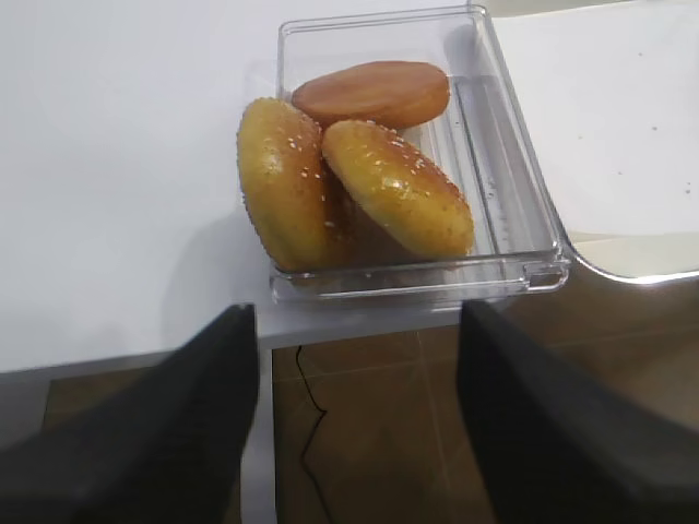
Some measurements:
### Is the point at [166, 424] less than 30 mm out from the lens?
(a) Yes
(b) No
(b)

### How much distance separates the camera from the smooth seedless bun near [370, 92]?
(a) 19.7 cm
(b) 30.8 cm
(b)

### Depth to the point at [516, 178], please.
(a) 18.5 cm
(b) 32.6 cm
(b)

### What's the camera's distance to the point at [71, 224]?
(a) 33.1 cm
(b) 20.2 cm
(a)

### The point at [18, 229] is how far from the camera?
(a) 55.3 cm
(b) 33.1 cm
(b)

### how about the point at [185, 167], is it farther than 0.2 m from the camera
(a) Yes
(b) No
(a)

